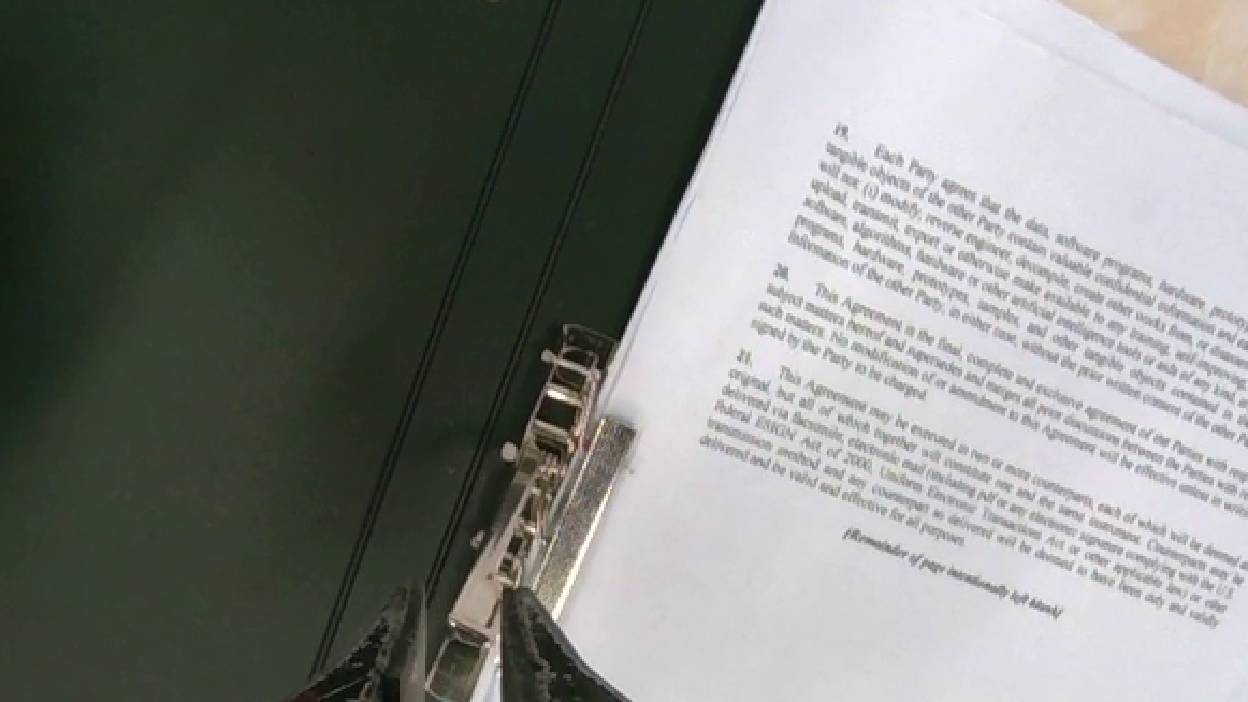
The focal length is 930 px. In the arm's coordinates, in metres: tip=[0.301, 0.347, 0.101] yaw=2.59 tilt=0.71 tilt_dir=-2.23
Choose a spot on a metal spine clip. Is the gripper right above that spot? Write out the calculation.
Metal spine clip: pixel (514, 544)
Going straight down, the gripper lands at: (435, 507)
Error right in the image ~ 0.020 m
Error up in the image ~ -0.009 m
Image right, in the arm's axes = (cos(yaw), sin(yaw)) = (cos(2.59), sin(2.59)) = (-0.852, 0.524)
Image up, in the arm's axes = (-sin(yaw), cos(yaw)) = (-0.524, -0.852)
Move = error right * image right + error up * image up = 0.020 * (-0.852, 0.524) + (-0.009) * (-0.524, -0.852) = (-0.012, 0.018) m
Target = tip + move = (0.301, 0.347) + (-0.012, 0.018) = (0.289, 0.365) m
Length of the move = sqrt((-0.012)**2 + 0.018**2) = 0.022 m
Lined up (within 0.02 m)? 0.022 >= 0.02, so no
